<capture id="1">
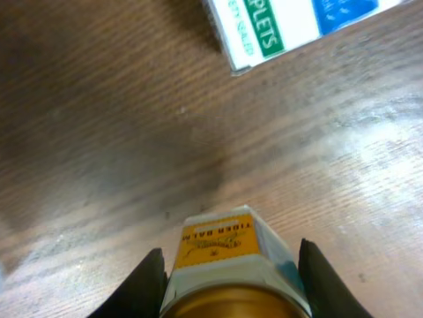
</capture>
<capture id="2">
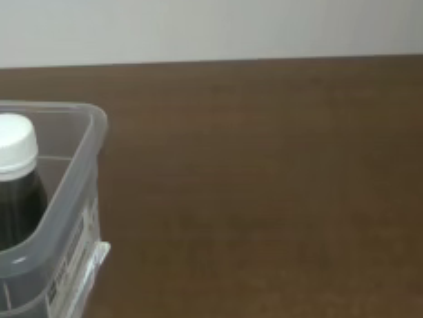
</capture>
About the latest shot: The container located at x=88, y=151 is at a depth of 0.287 m.
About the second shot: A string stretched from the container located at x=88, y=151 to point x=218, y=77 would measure 0.324 m.
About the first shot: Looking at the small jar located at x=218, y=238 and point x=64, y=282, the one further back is point x=64, y=282.
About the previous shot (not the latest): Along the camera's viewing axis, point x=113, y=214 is 0.128 m out.
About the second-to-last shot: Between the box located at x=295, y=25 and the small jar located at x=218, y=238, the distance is 0.061 m.
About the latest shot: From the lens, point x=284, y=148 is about 0.475 m away.
